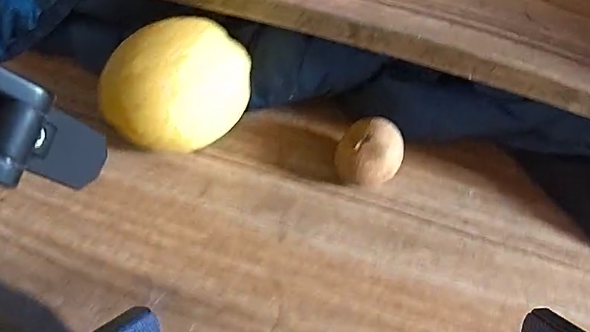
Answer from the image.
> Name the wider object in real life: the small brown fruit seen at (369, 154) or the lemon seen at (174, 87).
lemon
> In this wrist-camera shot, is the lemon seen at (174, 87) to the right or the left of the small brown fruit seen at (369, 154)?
left
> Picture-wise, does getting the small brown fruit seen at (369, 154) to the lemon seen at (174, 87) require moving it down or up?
up
